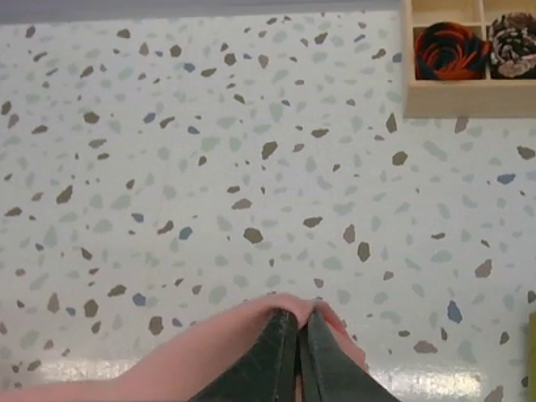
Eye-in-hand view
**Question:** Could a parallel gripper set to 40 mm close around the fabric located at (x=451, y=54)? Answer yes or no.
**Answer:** no

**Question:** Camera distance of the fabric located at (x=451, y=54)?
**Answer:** Its depth is about 536 mm.

